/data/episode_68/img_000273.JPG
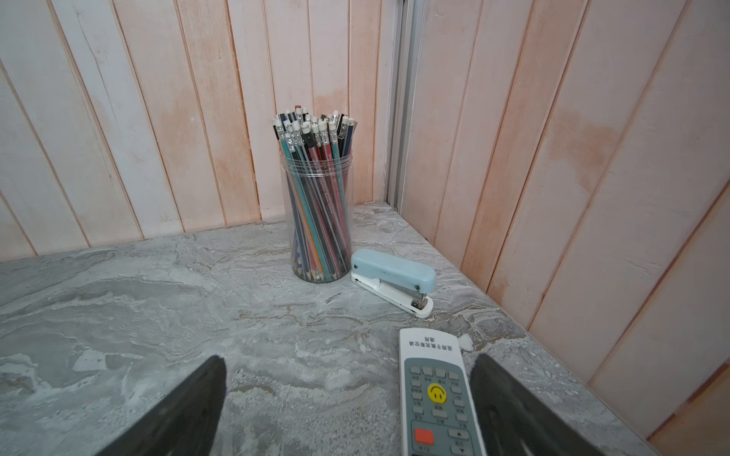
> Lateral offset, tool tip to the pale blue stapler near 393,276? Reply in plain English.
The lateral offset of the pale blue stapler near 393,276 from the gripper fingertips is 5.2 centimeters right.
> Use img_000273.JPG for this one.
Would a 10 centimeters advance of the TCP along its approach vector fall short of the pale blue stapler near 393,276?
Yep
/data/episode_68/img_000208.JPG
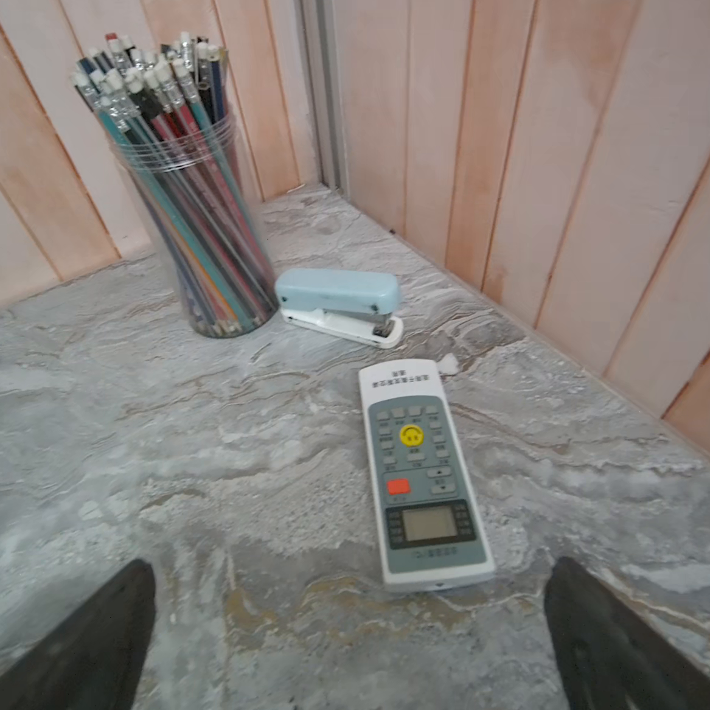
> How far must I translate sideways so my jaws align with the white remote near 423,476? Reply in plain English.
The side offset from the fingertips to the white remote near 423,476 works out to 4.4 centimeters right.
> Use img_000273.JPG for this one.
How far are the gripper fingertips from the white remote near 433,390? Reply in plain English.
Distance from the claw tips to the white remote near 433,390 is estimated at 14.6 centimeters.
